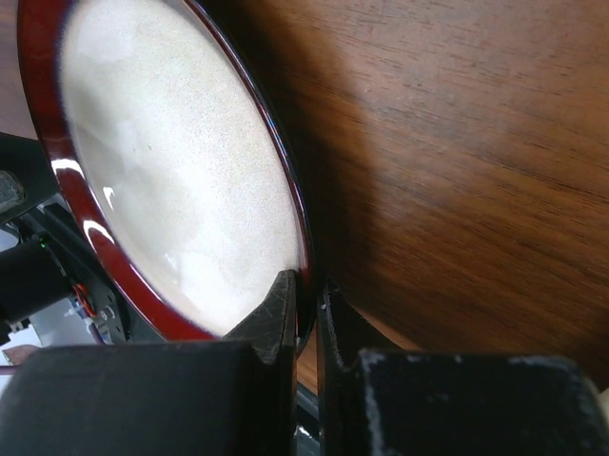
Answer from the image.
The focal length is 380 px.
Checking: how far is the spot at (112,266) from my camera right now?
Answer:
approximately 24.1 centimeters
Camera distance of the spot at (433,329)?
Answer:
approximately 13.1 centimeters
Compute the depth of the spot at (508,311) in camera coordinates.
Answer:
approximately 11.0 centimeters
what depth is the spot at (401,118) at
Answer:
approximately 10.5 centimeters
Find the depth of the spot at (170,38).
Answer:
approximately 13.8 centimeters
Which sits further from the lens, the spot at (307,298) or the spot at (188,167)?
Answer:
the spot at (188,167)
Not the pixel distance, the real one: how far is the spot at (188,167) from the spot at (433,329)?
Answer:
approximately 12.1 centimeters
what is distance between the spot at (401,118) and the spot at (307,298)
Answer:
approximately 6.4 centimeters
